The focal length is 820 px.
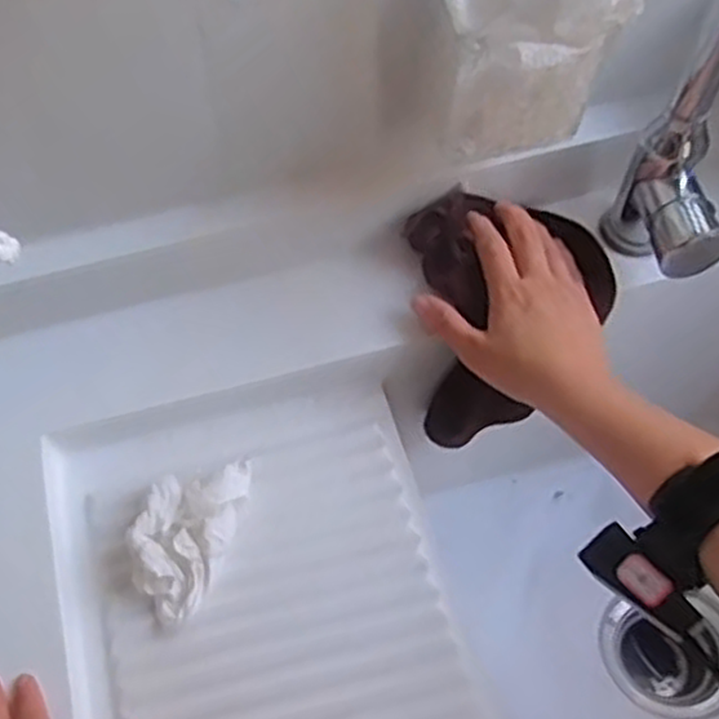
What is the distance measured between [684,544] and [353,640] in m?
0.189

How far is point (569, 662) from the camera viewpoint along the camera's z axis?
64.9cm

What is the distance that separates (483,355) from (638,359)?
0.802 feet

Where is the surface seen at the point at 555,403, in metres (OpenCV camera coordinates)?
(0.116, 0.029, 0.510)

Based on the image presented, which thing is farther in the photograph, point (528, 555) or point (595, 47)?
point (528, 555)

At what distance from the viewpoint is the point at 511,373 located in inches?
20.81

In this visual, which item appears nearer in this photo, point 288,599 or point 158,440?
point 288,599

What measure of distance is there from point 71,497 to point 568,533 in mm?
419

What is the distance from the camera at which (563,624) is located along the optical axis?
66.8 cm

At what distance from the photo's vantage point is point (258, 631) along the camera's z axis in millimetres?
469

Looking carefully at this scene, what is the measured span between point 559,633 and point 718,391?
236 millimetres

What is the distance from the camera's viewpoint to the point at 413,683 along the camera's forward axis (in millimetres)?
459

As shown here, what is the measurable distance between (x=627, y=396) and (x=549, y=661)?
0.877 ft

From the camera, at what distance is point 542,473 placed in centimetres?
73.2

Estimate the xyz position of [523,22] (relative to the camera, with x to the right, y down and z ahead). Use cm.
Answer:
(8.7, -18.2, 49.5)

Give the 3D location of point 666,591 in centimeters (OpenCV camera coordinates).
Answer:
(16.2, 12.6, 44.3)

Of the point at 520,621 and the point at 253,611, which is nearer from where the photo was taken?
the point at 253,611

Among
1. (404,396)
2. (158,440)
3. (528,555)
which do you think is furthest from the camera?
(528,555)

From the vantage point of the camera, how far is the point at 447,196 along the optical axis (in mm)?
598

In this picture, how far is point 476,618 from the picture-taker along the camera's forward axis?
2.200ft

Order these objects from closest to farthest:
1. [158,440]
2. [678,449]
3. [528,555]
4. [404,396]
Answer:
[678,449], [158,440], [404,396], [528,555]

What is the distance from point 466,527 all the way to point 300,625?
270mm

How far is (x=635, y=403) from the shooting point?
0.493 metres
